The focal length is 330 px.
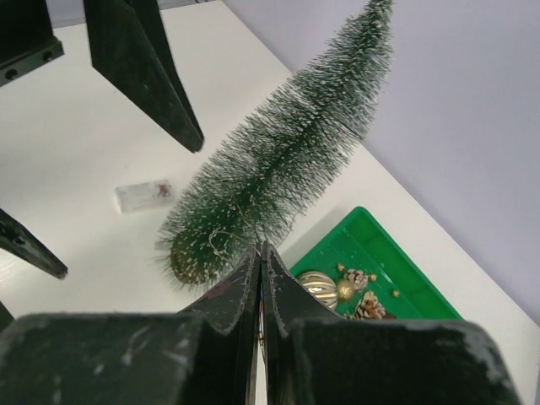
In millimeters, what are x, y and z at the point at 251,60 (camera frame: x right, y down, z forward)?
(-42, -337, 765)

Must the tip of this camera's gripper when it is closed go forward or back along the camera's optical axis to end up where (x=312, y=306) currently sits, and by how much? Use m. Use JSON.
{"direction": "back", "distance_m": 0.069}

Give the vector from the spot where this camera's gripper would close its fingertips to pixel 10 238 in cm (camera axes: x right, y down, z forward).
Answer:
(-9.2, -0.8, -2.9)

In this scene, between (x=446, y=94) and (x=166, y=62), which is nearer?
(x=166, y=62)

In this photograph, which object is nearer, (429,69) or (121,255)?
(121,255)

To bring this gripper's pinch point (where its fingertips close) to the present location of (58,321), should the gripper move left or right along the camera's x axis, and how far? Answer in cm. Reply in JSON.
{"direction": "left", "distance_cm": 1.8}

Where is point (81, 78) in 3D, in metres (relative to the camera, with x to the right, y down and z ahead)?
(-0.317, -0.213, 0.550)

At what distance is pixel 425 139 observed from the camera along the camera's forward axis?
700 millimetres

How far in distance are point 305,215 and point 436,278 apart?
0.315 m

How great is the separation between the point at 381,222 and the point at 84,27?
685 millimetres

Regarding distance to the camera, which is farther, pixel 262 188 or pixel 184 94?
pixel 262 188

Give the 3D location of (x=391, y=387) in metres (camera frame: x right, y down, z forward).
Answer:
(0.011, 0.017, 0.030)

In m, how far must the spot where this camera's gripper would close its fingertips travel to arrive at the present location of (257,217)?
0.205

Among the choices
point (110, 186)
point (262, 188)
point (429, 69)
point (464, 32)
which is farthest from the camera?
point (429, 69)

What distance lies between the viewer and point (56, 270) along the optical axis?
0.134 m

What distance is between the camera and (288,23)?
757 mm

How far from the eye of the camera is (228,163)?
32.5 centimetres

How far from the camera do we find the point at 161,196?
0.507 metres

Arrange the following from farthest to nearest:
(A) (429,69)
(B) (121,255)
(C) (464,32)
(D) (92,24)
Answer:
1. (A) (429,69)
2. (C) (464,32)
3. (B) (121,255)
4. (D) (92,24)

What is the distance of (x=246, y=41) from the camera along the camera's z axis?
791mm

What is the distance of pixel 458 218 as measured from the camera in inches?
29.22

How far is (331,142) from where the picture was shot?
30.8cm

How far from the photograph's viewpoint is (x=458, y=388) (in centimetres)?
3.0

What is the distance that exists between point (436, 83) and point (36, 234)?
0.710m

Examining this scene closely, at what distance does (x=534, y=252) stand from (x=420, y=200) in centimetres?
24.3

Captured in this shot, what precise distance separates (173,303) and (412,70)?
60.7 centimetres

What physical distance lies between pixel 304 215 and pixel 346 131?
32.1 cm
